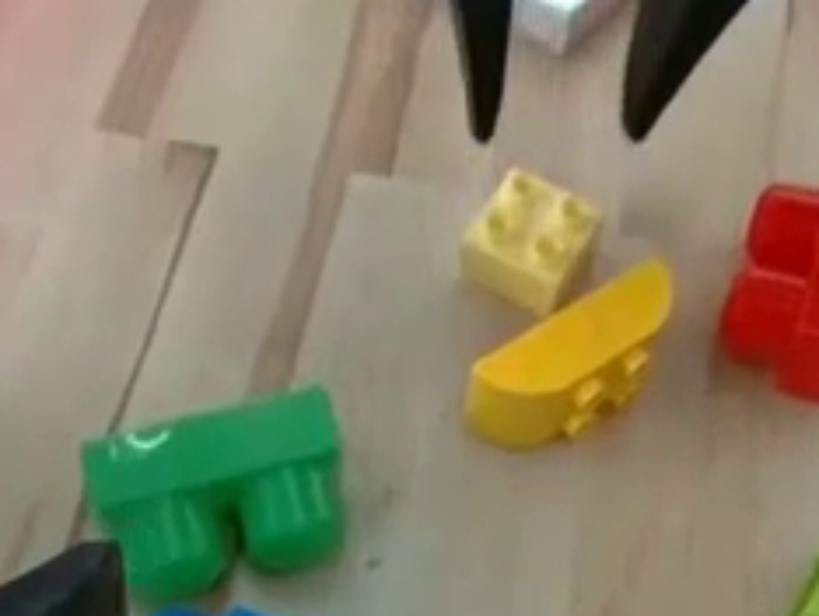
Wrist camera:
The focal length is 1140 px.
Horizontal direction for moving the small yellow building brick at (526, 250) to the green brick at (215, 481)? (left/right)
left

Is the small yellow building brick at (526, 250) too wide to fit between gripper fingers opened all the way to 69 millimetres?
nope

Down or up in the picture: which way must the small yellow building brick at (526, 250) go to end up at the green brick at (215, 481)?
down

